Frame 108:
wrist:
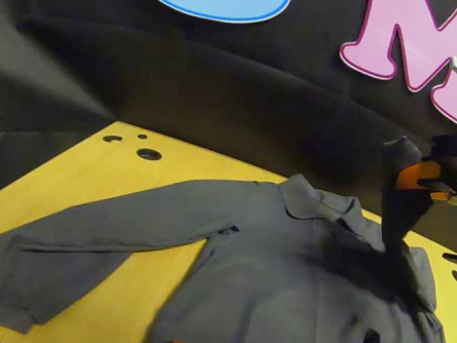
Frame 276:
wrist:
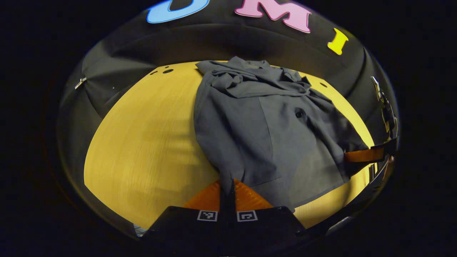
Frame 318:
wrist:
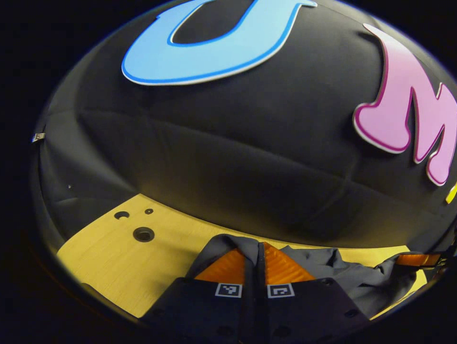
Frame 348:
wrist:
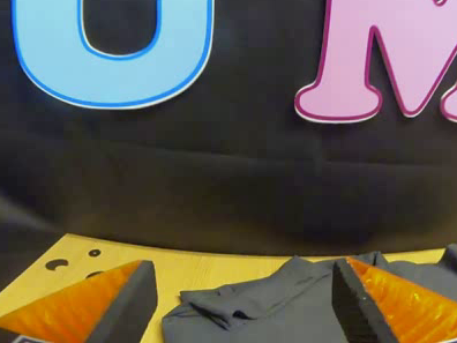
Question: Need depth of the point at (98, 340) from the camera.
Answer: 0.095 m

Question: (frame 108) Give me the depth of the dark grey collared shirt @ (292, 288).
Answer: 0.425 m

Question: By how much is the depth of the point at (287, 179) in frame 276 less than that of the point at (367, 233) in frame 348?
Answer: 0.443 m

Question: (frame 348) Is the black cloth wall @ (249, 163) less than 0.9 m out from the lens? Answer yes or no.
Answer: yes

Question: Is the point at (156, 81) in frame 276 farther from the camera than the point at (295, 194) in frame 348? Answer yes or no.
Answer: no

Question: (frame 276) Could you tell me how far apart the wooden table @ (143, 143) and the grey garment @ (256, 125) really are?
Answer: 0.235 m

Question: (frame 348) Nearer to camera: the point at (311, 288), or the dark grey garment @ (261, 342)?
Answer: the dark grey garment @ (261, 342)

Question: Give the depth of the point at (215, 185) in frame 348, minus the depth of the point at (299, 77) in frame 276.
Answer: 0.228 m

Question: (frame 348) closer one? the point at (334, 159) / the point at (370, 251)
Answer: the point at (334, 159)

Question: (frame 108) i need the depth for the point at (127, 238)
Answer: 0.412 m

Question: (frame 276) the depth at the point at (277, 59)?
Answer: 0.441 m

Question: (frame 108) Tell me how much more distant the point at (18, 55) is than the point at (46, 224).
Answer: 0.238 m

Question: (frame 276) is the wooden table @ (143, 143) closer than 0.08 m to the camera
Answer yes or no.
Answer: no

